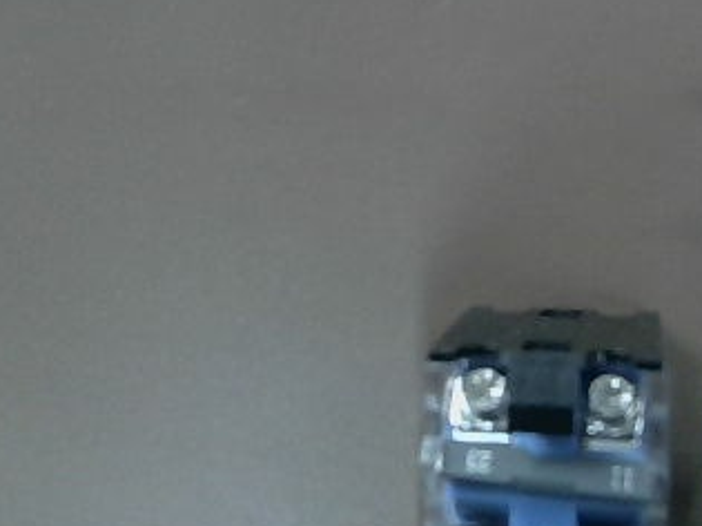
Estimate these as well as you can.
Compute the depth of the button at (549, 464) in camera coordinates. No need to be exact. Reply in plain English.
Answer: In this image, the depth of the button at (549, 464) is roughly 5 inches.
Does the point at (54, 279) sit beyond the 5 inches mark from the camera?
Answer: yes
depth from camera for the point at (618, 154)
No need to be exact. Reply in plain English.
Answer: The photo places the point at (618, 154) at a depth of 6 inches.
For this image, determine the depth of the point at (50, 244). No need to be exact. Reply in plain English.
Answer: The photo places the point at (50, 244) at a depth of 7 inches.
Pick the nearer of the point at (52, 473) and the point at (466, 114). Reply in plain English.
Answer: The point at (52, 473) and the point at (466, 114) differ in depth, and the closer of them is the point at (466, 114).
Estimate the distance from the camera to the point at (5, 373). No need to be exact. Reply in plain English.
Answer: Along the camera's viewing axis, the point at (5, 373) is 7 inches out.
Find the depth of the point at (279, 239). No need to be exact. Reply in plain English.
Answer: Looking through the camera, the point at (279, 239) is about 7 inches away.
